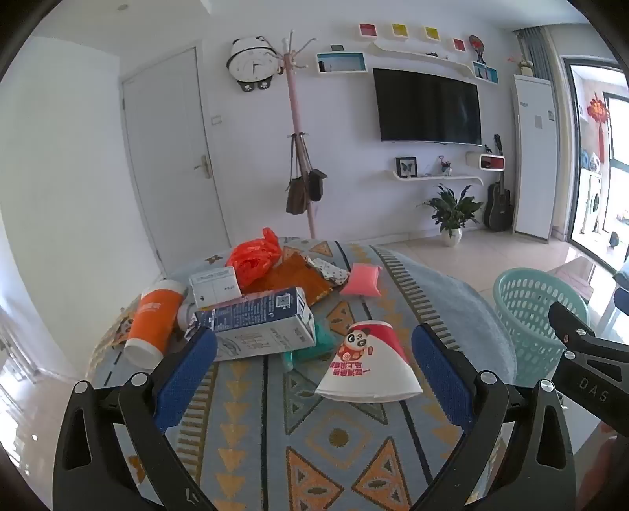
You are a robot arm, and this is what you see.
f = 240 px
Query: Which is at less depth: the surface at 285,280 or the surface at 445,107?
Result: surface at 285,280
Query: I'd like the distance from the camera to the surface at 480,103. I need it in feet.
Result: 5
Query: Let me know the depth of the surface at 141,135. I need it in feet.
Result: 5
